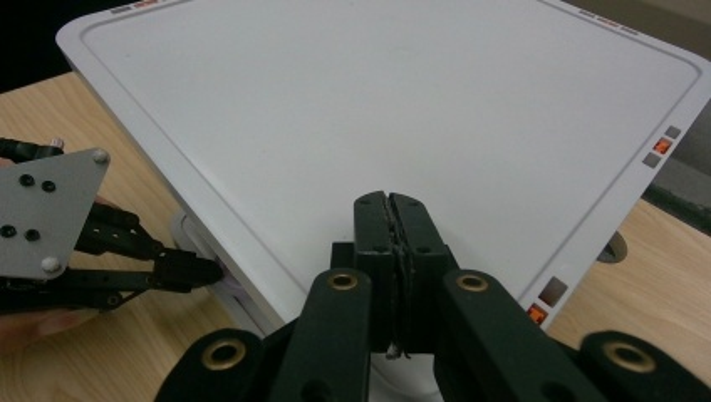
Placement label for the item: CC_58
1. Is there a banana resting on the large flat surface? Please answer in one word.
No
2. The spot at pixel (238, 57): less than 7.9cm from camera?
No
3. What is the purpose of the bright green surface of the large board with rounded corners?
The board's surface is white, not green.
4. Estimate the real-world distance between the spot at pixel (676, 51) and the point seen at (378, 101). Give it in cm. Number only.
17.8
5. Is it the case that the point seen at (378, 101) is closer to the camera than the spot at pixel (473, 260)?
No
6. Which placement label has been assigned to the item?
The assigned placement label is CC_58.
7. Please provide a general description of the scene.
A large, pale, flat surface with rounded corners and a raised rim stands above a light wood-grain table. A black gripper with brass-coloured rings at its joints extends into view from the bottom, and another gripper with a grey plate appears at the left. Small orange and grey rectangular markings are visible along the rim of the surface.
